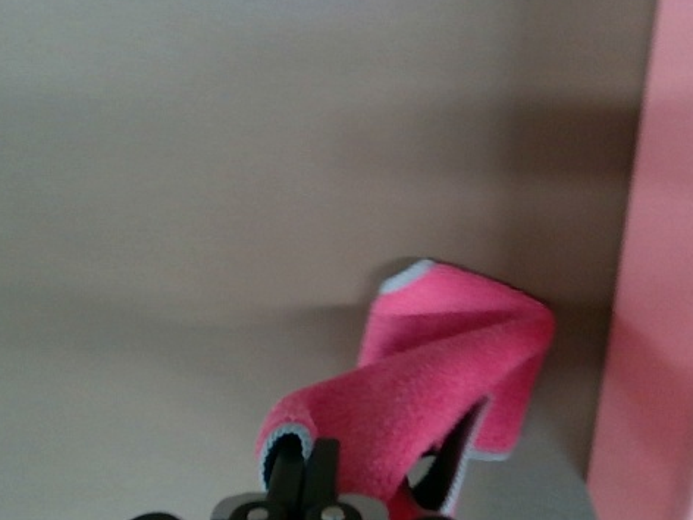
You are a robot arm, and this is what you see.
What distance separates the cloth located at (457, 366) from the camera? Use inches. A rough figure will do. 8
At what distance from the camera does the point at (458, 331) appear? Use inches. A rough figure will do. 11
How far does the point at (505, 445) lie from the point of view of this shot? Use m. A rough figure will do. 0.30
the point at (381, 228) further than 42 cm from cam No
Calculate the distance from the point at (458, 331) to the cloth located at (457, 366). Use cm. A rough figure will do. 7
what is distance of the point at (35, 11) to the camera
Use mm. 232
